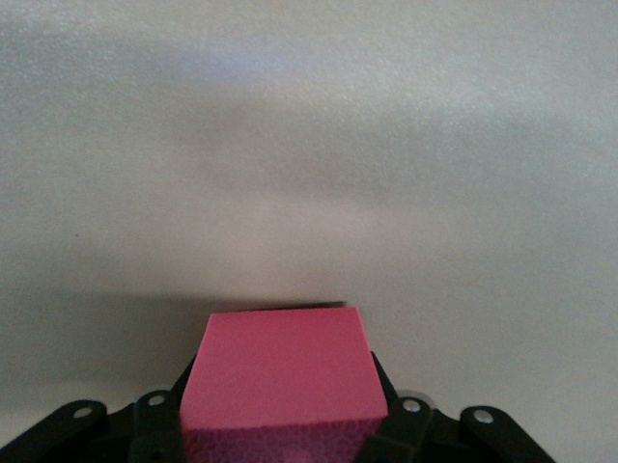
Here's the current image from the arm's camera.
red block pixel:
(278, 378)
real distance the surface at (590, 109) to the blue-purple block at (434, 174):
Not in the image
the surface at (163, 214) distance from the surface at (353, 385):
9 centimeters
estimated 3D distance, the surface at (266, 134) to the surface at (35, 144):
7 centimeters
